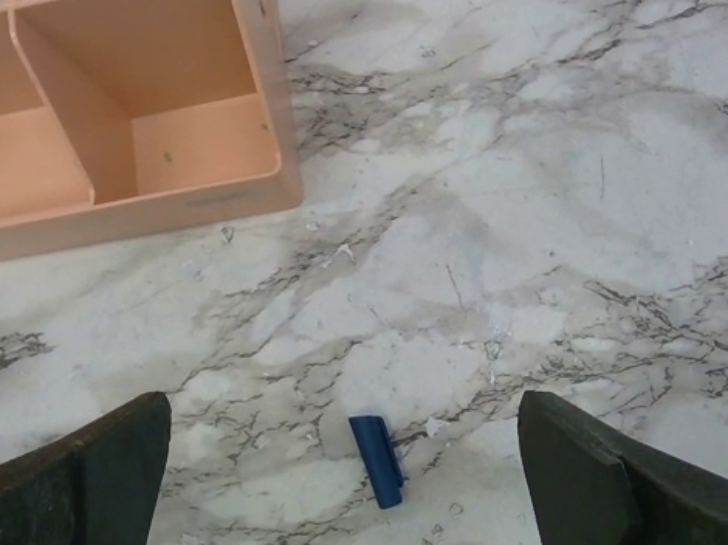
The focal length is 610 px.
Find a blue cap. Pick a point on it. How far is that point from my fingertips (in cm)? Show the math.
Where the fingertips would meet: at (343, 404), depth ≈ 14.9 cm
Blue cap: at (370, 431), depth ≈ 26.5 cm
Ahead = object depth − fingertip depth = 26.5 − 14.9 = 11.6 cm
Right of the fingertips ≈ 0.7 cm
Down from the fingertips ≈ 2.6 cm
Straight-line distance = √(ahead² + right² + down²) = √(11.6² + 0.7² + 2.6²) = 11.9 cm
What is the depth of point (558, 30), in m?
0.289
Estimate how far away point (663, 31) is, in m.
0.283
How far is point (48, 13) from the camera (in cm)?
22.2
